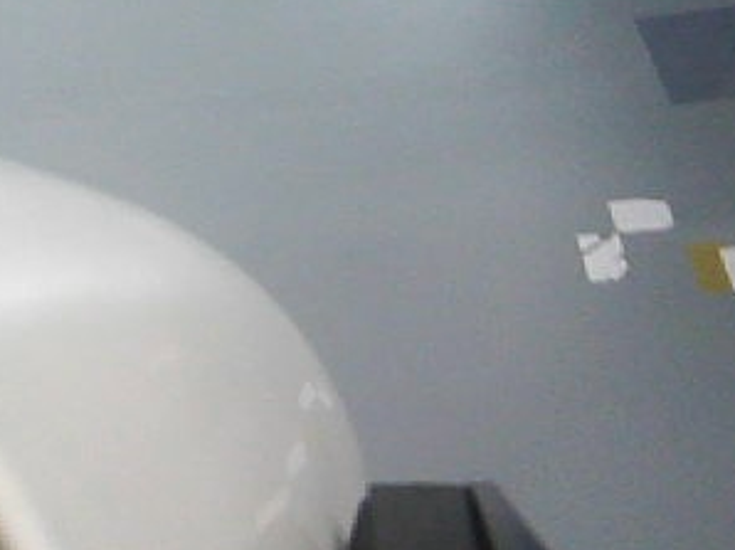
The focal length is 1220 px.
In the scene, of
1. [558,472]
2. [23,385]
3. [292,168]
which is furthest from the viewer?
[292,168]

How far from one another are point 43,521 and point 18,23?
1.864m

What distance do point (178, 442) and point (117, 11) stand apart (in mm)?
1818

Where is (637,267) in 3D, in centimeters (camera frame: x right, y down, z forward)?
(31.2, -0.9, 144.0)

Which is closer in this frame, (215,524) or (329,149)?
(215,524)

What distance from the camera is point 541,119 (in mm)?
1625

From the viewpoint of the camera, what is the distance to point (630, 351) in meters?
1.353

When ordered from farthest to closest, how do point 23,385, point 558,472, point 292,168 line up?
point 292,168 → point 558,472 → point 23,385

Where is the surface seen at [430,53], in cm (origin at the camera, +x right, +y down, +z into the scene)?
(8.9, -31.6, 173.3)

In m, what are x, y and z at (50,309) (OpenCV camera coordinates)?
(-0.026, 0.003, 0.098)

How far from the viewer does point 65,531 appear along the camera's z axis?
3.11 inches

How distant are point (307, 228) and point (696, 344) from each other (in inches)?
18.78

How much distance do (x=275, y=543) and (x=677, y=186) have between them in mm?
1489

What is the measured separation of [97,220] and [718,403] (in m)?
1.249

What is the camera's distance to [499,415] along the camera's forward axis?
130.9 centimetres

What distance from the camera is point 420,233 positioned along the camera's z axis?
4.895 ft

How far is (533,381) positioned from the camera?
1.341m

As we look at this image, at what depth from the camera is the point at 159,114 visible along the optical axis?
5.496ft

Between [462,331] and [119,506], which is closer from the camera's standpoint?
[119,506]

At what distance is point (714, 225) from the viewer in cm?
148.3

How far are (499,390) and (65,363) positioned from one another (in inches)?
49.40

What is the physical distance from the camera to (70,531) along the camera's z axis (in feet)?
0.261

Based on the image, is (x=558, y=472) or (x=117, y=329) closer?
(x=117, y=329)
